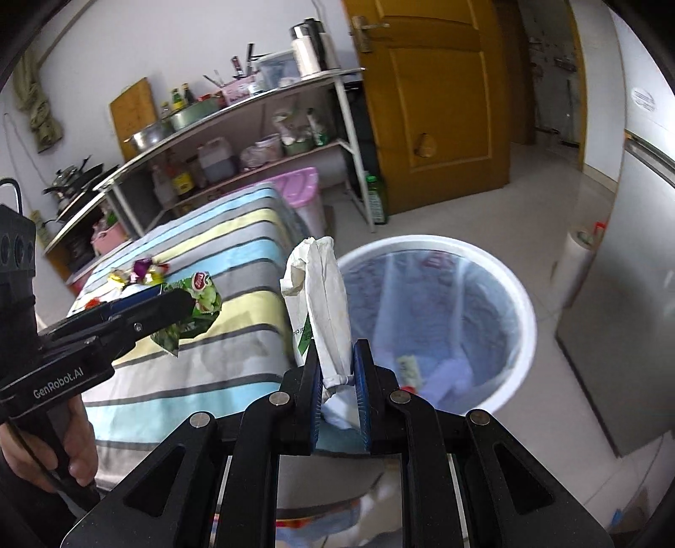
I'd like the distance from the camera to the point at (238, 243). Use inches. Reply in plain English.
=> The distance between the lens and the point at (238, 243) is 13.4 in.
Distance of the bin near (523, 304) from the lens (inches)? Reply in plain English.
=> In camera coordinates, the bin near (523, 304) has a depth of 8.2 in.
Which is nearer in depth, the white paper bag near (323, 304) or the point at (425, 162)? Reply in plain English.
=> Of the two, the white paper bag near (323, 304) and the point at (425, 162), the one nearest the camera is the white paper bag near (323, 304).
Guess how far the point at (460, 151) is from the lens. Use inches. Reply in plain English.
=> The camera's distance to the point at (460, 151) comes out to 42.4 in.
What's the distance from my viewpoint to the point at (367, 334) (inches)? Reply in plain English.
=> In camera coordinates, the point at (367, 334) has a depth of 15.1 in.
